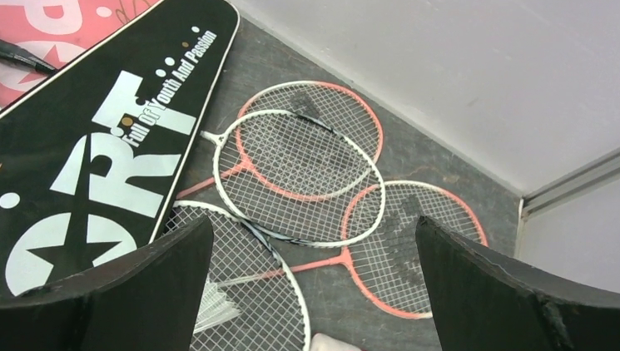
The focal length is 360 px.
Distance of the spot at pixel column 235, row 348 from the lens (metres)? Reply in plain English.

Measured from the camera, the spot at pixel column 235, row 348 is 0.370 metres away.

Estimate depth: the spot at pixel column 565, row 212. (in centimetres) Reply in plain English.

From where the picture was taken, the spot at pixel column 565, row 212 is about 56.6 centimetres away.

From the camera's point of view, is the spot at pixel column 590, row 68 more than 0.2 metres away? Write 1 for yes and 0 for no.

1

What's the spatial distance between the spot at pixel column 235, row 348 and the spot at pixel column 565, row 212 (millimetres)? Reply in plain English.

The estimated distance from the spot at pixel column 565, row 212 to the spot at pixel column 235, row 348 is 541 millimetres.

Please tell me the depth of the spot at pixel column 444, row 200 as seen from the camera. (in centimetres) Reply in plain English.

The z-distance from the camera to the spot at pixel column 444, row 200 is 55.7 centimetres.

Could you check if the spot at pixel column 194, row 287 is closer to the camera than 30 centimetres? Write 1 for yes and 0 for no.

1

